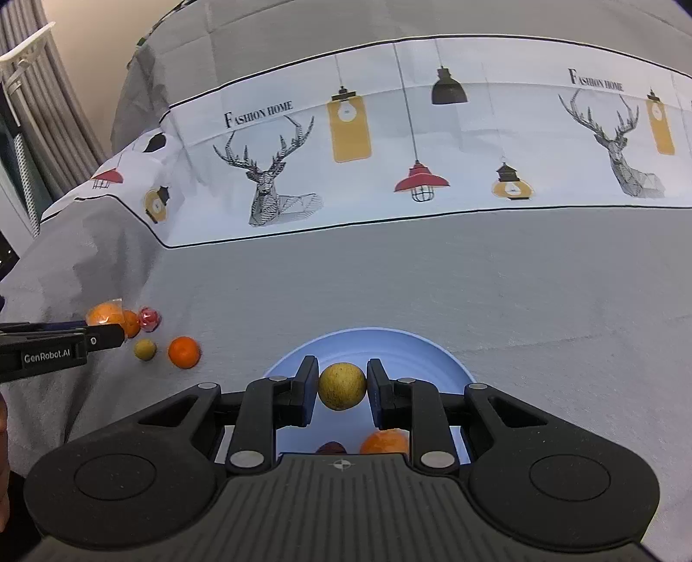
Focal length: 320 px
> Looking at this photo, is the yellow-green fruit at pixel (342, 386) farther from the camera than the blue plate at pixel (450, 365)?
nope
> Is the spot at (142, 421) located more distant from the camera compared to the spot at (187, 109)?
nope
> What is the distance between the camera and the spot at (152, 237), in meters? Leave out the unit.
0.473
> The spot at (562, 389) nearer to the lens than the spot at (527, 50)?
yep
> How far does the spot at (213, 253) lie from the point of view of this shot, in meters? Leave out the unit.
0.473
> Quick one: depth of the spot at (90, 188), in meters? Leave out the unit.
0.410
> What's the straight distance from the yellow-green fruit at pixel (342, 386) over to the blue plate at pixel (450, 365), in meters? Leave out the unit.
0.155
